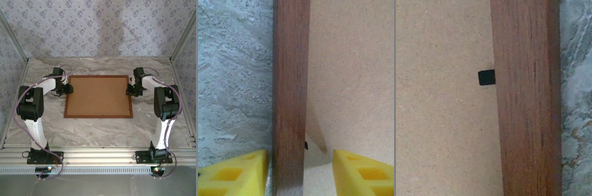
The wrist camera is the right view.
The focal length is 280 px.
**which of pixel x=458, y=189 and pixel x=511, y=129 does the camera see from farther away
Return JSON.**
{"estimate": "pixel x=458, y=189"}

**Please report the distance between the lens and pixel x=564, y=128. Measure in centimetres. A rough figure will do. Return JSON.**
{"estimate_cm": 9}

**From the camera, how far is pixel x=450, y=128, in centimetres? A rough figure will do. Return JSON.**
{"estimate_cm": 10}

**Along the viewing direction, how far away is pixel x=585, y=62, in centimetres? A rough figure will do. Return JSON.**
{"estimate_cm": 8}

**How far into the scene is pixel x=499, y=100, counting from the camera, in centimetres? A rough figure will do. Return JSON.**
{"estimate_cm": 8}

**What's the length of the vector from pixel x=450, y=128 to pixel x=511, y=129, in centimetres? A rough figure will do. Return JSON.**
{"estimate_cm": 3}

